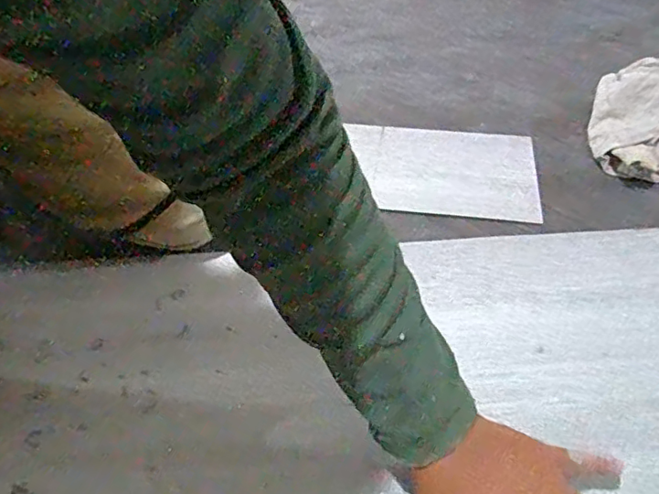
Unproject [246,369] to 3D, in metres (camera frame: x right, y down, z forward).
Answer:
(-0.070, 0.103, 0.469)

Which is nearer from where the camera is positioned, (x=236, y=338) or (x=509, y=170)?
(x=236, y=338)

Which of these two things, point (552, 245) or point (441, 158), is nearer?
point (552, 245)

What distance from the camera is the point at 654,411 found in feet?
1.41

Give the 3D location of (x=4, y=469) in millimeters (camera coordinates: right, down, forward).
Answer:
(-238, 163, 413)

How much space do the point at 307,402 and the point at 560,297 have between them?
25.2 centimetres

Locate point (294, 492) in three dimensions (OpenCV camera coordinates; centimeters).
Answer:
(-2.5, 17.8, 39.9)

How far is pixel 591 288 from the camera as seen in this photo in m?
0.51

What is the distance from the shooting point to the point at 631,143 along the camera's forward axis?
1.987ft

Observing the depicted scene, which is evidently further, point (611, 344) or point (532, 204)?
point (532, 204)

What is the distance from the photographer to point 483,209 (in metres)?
0.59

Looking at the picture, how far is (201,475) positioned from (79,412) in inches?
4.52

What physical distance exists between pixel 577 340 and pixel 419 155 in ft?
0.91

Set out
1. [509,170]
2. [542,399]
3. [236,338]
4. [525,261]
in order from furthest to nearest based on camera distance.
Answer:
[509,170]
[525,261]
[236,338]
[542,399]

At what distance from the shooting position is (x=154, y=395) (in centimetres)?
45.1

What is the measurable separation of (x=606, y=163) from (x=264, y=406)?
463 millimetres

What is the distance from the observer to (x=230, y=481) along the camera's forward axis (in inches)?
15.96

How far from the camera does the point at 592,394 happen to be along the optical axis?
1.449 feet

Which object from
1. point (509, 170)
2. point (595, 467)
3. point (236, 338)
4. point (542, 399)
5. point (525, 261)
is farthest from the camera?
point (509, 170)

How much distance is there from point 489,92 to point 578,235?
26.7 centimetres

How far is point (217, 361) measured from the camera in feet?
1.56

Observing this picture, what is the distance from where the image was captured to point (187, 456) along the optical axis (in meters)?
0.42

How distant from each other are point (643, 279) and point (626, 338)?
7.3 centimetres
